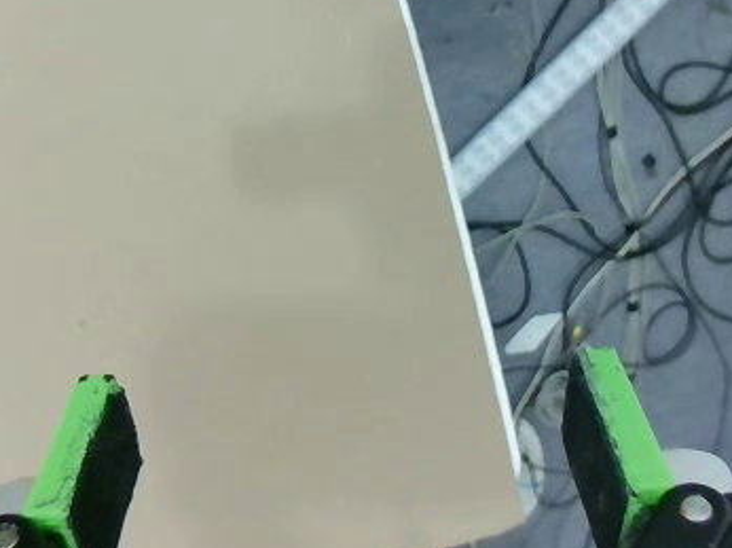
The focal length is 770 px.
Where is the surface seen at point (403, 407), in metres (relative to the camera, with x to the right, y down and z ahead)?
(0.019, 0.068, 0.390)

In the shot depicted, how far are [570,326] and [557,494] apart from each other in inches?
12.60

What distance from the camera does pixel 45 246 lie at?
1.134 ft

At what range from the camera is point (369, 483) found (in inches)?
15.99

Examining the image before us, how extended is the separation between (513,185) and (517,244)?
110 millimetres

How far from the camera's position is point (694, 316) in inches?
56.39

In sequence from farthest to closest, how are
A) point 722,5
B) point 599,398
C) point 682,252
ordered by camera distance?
point 682,252, point 722,5, point 599,398

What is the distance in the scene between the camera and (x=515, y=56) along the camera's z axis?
4.073ft

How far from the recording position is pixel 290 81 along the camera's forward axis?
1.070ft

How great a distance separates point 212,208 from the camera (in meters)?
0.345

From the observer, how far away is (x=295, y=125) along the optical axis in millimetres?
333

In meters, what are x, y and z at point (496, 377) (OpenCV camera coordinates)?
(0.066, 0.053, 0.387)

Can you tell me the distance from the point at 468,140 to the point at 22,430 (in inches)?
40.44

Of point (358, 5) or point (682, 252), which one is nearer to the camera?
point (358, 5)

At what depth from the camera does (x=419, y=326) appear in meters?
0.373

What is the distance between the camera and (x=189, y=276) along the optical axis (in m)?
0.356

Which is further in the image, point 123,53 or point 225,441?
point 225,441

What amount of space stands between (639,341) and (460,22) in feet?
2.318

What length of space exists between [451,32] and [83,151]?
995 millimetres

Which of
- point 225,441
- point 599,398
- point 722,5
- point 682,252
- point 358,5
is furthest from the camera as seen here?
point 682,252

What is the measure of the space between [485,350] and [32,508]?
0.974ft

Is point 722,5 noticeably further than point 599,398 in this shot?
Yes

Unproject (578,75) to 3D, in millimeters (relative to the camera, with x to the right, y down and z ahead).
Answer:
(368, -336, 1257)
